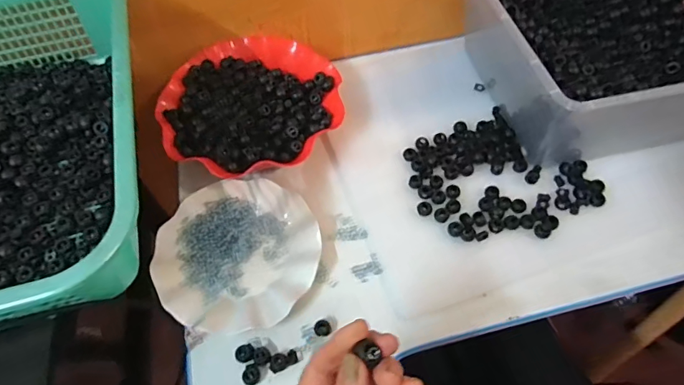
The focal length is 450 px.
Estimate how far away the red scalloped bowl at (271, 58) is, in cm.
58.6
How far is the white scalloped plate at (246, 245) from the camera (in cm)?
50.7
